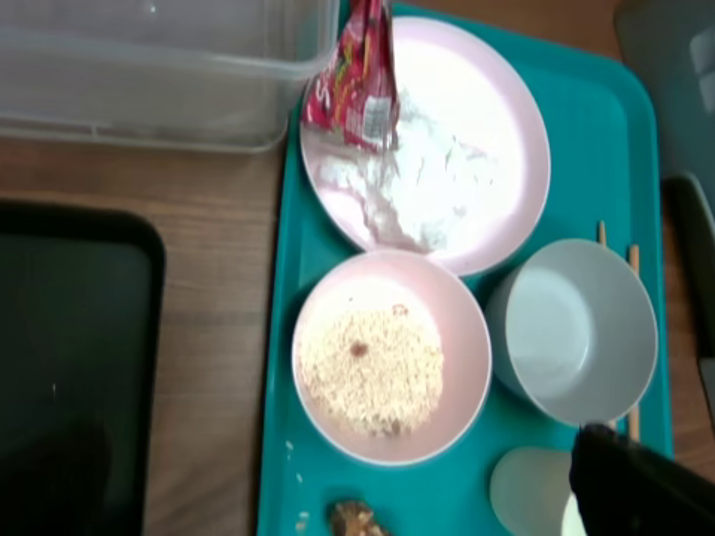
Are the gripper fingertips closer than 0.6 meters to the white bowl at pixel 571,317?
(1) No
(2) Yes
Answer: (2) Yes
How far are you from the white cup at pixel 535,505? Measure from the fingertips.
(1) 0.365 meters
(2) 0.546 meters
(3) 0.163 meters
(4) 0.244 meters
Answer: (4) 0.244 meters
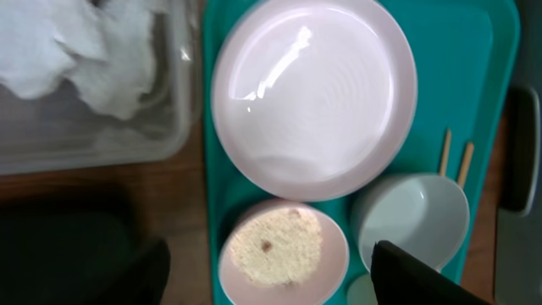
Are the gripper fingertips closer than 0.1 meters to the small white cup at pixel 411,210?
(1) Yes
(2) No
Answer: (2) No
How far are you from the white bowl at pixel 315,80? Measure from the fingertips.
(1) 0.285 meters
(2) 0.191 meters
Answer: (2) 0.191 meters
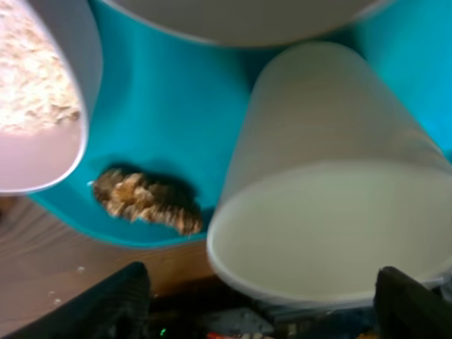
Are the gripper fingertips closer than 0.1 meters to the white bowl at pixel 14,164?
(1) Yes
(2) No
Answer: (2) No
